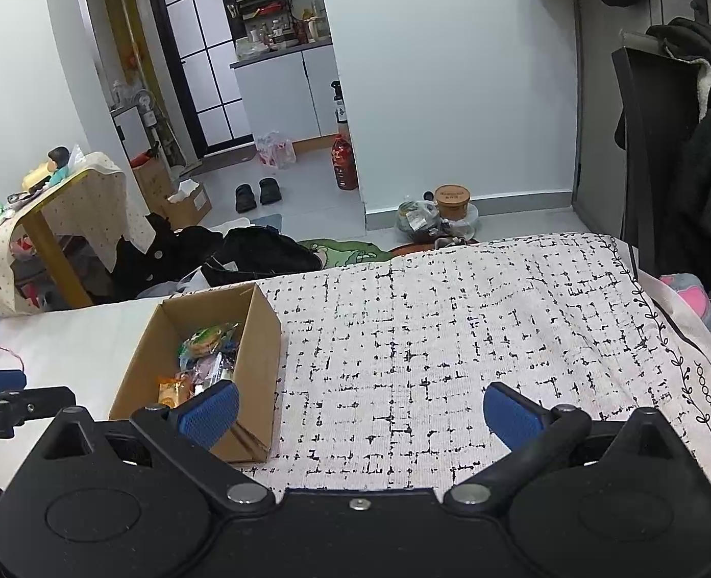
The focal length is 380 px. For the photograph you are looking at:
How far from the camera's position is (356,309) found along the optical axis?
0.54 metres

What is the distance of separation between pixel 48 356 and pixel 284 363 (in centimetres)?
56.1

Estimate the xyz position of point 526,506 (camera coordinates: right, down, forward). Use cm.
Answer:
(2.7, 3.5, 4.9)

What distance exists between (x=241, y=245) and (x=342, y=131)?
2.898 feet

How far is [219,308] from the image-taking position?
489mm

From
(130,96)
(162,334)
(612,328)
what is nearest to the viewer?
(612,328)

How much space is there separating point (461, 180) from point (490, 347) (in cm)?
121.0

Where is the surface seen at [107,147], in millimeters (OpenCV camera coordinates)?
(-1192, -681, 1460)

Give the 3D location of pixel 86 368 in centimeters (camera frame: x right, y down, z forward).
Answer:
(-48.5, 14.2, 54.9)

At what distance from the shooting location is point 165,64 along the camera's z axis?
8.322ft

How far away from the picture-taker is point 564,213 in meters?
1.46

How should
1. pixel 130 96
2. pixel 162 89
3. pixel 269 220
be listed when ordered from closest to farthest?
pixel 269 220
pixel 130 96
pixel 162 89

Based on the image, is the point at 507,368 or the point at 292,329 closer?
the point at 507,368

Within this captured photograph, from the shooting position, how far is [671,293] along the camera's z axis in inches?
14.23

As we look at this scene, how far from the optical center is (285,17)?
2275 mm

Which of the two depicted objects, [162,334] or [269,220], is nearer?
[162,334]

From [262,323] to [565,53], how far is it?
1450 millimetres

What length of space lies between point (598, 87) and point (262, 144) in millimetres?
2080

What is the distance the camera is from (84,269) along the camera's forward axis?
1412mm

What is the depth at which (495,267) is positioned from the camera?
51.4cm

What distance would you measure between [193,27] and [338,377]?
3.25m

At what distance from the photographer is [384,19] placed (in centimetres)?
109.1

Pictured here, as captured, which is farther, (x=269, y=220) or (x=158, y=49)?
(x=158, y=49)
